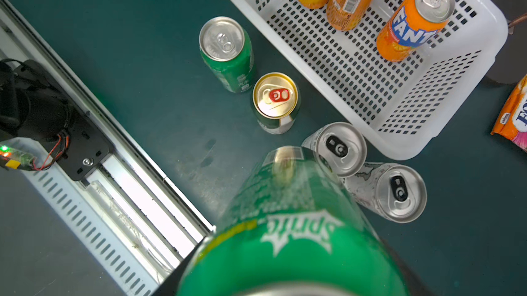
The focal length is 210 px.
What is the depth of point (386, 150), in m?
0.266
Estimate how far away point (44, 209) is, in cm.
32.4
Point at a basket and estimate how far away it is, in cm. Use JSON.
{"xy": [400, 100], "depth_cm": 37.8}
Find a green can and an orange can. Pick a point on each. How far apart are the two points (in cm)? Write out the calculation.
Green can: at (224, 41), depth ~ 25.9 cm
Orange can: at (422, 14), depth ~ 27.6 cm
Gap across the image ~ 26.1 cm
Depth gap = 27.6 - 25.9 = 1.7 cm
Total distance = sqrt(gap across the image**2 + depth gap**2) = sqrt(26.1**2 + 1.7**2) = 26.2 cm
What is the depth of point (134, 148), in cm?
34.5
